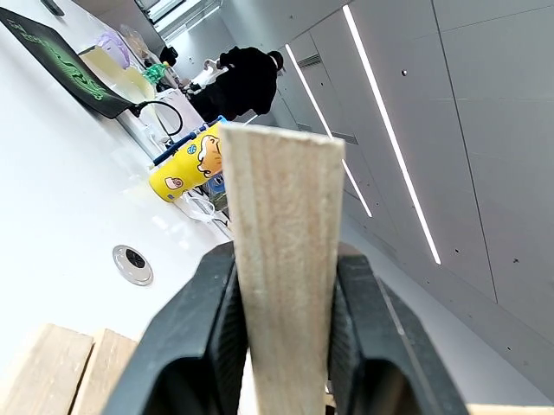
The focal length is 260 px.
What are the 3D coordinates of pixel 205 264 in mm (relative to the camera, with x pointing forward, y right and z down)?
(70, -21, 10)

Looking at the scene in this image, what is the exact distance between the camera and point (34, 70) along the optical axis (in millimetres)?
413

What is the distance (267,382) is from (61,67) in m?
0.711

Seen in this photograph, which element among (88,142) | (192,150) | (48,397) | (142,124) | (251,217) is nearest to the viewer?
(251,217)

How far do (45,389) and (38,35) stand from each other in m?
0.700

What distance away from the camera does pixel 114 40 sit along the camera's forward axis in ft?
2.981

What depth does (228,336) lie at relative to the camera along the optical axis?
0.057 metres

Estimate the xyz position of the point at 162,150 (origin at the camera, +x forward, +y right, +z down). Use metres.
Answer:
(0.655, -0.301, -0.191)

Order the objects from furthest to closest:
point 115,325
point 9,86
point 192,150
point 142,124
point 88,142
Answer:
point 142,124
point 192,150
point 88,142
point 9,86
point 115,325

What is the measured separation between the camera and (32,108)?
34.3 centimetres

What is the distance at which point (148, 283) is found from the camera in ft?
1.052

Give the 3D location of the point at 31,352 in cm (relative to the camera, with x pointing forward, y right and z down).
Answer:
(15.1, -14.7, 7.4)

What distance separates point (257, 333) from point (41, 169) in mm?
350

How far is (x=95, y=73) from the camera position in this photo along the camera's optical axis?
699 mm

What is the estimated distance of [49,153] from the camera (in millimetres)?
317

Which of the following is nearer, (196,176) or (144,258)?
(144,258)

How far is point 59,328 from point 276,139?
21.1cm

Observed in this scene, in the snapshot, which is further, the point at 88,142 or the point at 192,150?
the point at 192,150

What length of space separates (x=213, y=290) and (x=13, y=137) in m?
0.364

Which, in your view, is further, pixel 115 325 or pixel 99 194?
pixel 99 194

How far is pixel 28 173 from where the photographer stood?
0.265m

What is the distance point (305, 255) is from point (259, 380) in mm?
42

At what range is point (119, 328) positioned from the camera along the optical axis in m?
0.242
